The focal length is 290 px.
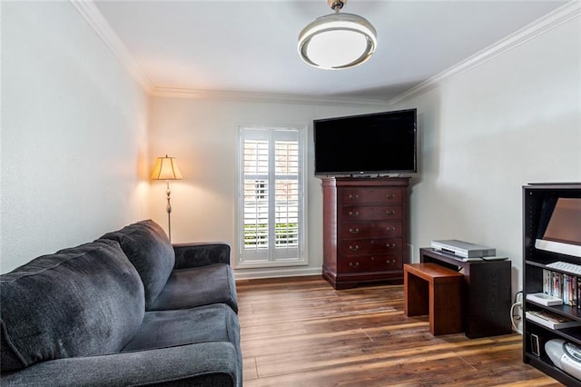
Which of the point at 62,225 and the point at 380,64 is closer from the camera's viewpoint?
the point at 62,225

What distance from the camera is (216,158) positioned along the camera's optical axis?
3.67 metres

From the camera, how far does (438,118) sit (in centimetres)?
326

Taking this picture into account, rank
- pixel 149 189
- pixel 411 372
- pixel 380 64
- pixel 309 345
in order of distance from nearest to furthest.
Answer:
1. pixel 411 372
2. pixel 309 345
3. pixel 380 64
4. pixel 149 189

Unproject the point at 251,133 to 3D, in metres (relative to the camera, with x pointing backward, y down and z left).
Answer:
(-3.76, -0.78, 0.52)

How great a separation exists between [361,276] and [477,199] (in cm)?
148

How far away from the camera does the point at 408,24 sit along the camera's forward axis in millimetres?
2125

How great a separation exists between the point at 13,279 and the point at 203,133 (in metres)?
2.88

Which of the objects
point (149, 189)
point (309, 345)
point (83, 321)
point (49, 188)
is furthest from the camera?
point (149, 189)

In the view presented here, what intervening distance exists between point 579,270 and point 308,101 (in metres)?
3.11

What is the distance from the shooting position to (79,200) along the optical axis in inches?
72.2

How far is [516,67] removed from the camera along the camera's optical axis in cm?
236

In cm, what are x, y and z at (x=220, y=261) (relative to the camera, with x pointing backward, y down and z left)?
(-269, 63, 66)

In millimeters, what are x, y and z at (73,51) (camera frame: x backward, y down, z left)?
(-1771, -874, 1332)

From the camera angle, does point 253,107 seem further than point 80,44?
Yes

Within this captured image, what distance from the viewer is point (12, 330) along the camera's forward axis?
2.72 feet

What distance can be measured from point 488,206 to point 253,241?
259 centimetres

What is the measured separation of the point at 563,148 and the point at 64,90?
3.24 metres

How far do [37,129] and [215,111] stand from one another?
2.37 m

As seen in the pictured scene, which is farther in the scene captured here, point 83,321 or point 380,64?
point 380,64

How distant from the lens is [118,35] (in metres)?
2.26

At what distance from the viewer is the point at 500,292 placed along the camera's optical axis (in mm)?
2303

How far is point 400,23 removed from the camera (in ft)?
6.93
